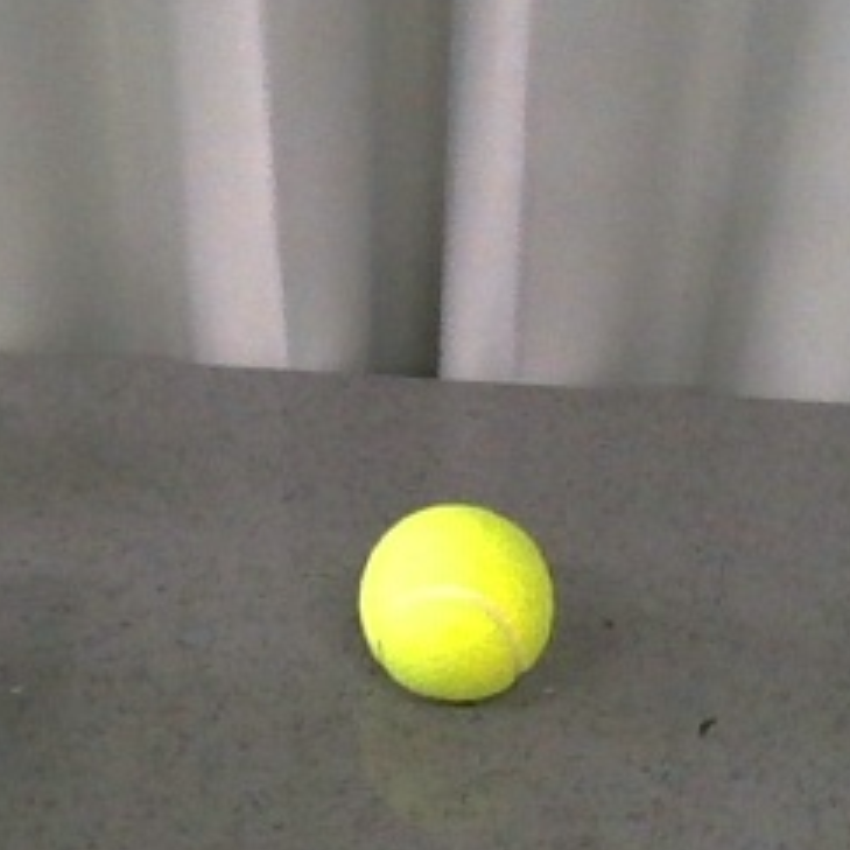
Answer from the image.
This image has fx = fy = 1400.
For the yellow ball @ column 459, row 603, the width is 2.6 inches.
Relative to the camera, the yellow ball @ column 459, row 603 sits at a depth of 18.2 inches.
